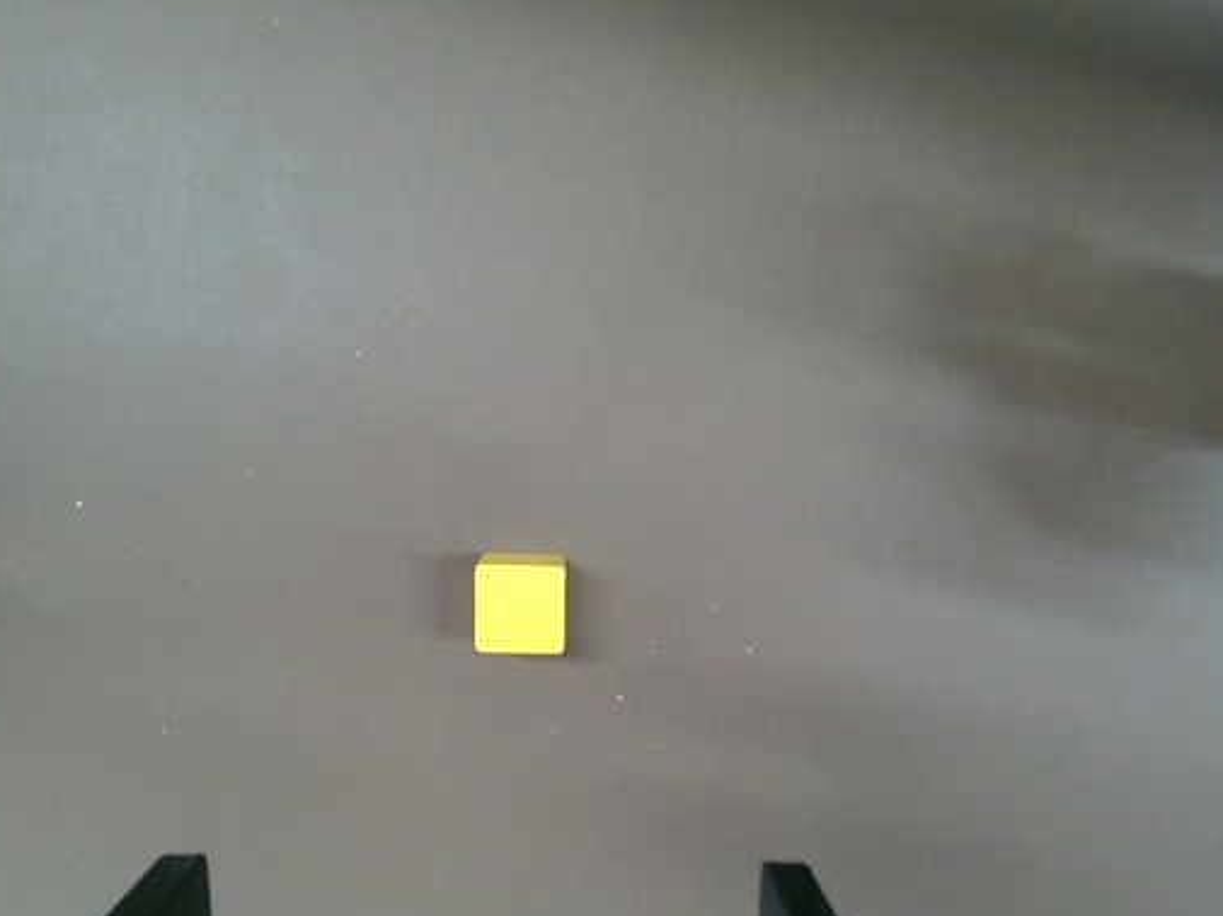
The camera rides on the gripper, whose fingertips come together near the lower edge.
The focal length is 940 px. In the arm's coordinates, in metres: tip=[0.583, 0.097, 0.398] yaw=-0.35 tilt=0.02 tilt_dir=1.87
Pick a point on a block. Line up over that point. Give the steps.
Block: pixel (519, 587)
Spot straight below the gripper: (539, 593)
Offset right in the picture ≈ -0.011 m
Offset up in the picture ≈ 0.003 m
Picture right, in the arm's axes = (cos(yaw), sin(yaw)) = (cos(-0.35), sin(-0.35)) = (0.939, -0.343)
Picture up, in the arm's axes = (-sin(yaw), cos(yaw)) = (0.343, 0.939)
Move = offset right × picture right + offset up × picture up = -0.011 × (0.939, -0.343) + 0.003 × (0.343, 0.939) = (-0.009, 0.007) m
New position = tip + move = (0.583, 0.097) + (-0.009, 0.007) = (0.574, 0.104) m
Distance to move = √((-0.009)² + 0.007²) = 0.011 m
Lined up to begin with (within 0.02 m)? 0.011 < 0.02, so yes
